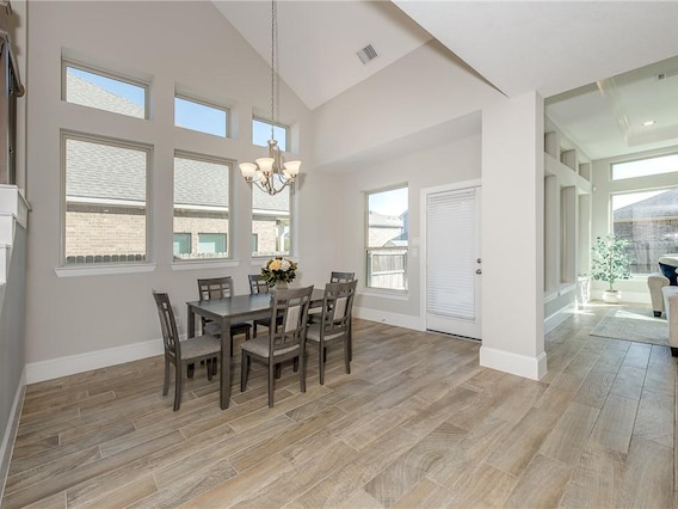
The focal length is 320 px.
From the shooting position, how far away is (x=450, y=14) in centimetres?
220

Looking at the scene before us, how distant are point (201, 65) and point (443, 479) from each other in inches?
204

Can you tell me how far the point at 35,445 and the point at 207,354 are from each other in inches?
46.5

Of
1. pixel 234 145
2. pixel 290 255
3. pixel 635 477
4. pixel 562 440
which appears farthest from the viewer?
pixel 290 255

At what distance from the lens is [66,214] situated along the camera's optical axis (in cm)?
333

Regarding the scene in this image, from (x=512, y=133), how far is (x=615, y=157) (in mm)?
6203

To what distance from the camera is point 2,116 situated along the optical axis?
6.49 ft

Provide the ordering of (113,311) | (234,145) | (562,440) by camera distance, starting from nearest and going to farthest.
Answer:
(562,440) → (113,311) → (234,145)

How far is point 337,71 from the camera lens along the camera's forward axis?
4870 mm

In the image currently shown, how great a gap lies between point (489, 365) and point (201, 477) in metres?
3.00

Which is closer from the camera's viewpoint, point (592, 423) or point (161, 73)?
point (592, 423)

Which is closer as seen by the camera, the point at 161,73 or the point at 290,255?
the point at 161,73

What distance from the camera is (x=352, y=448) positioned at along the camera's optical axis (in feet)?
6.86

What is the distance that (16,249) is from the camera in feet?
7.31

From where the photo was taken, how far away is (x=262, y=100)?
4.93m

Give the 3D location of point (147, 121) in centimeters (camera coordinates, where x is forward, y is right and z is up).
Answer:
(378, -235, 163)

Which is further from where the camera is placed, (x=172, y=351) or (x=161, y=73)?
(x=161, y=73)

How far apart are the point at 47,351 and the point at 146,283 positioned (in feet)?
3.66

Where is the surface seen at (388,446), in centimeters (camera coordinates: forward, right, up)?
(213, 32, -127)

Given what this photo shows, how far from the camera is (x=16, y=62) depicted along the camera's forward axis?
251 centimetres

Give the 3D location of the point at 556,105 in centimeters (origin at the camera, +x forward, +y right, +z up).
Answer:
(464, 306, 210)

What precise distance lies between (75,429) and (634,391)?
4621 millimetres

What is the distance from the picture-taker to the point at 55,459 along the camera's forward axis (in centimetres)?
190
